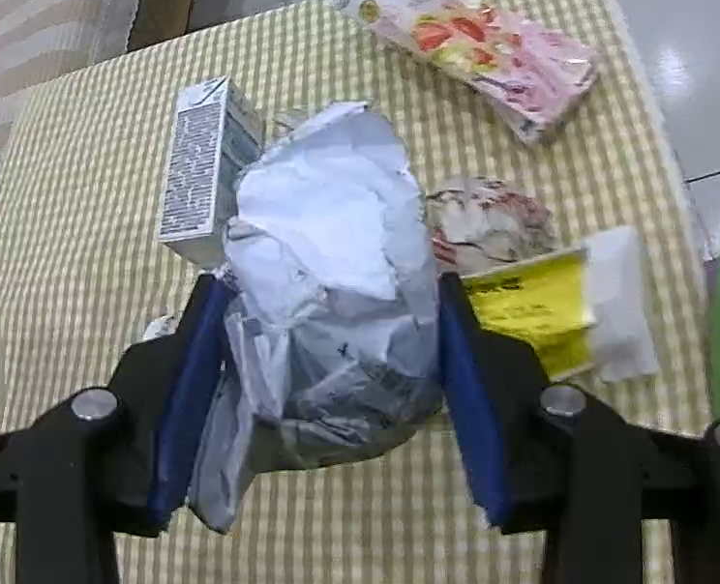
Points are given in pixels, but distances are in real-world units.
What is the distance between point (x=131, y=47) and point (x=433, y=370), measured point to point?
76.8 cm

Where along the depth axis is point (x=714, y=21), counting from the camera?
75.2 cm

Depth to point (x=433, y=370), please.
11.0 cm

